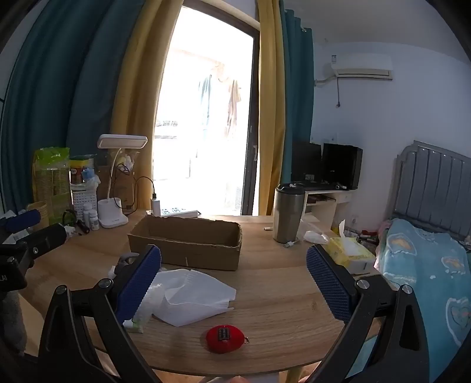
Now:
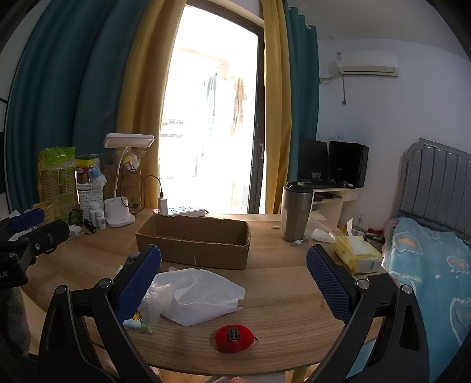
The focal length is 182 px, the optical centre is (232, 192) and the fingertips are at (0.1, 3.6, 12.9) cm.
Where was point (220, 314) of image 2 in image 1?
[211, 314]
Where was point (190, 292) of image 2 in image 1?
[180, 292]
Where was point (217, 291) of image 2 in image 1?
[207, 292]
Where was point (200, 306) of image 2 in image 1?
[190, 306]
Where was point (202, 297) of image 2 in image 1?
[192, 298]
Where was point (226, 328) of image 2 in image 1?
[217, 328]
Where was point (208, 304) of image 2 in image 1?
[198, 304]
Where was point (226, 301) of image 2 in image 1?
[217, 301]
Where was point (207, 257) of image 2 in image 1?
[198, 258]
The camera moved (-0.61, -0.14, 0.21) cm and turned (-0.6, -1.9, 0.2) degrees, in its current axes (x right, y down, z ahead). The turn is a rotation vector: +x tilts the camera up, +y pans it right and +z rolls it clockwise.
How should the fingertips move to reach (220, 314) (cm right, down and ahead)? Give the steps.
Same point in image 1: (211, 314)
Lens distortion: too large to triangulate
Estimated depth ≈ 23.1 cm
Right of the camera ≈ -1.8 cm
Down from the camera ≈ 18.5 cm
Offset = (right, down, depth) - fingertips = (-1.8, 18.5, 23.1) - (0.1, 3.6, 12.9) = (-1.9, 14.9, 10.2) cm
Between the fingers? no
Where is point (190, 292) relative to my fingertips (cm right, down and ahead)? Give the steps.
Same point in image 1: (180, 292)
Lens distortion: too large to triangulate
Estimated depth ≈ 24.0 cm
Right of the camera ≈ -6.4 cm
Down from the camera ≈ 15.1 cm
Offset = (right, down, depth) - fingertips = (-6.4, 15.1, 24.0) - (0.1, 3.6, 12.9) = (-6.5, 11.5, 11.1) cm
Between the fingers? no
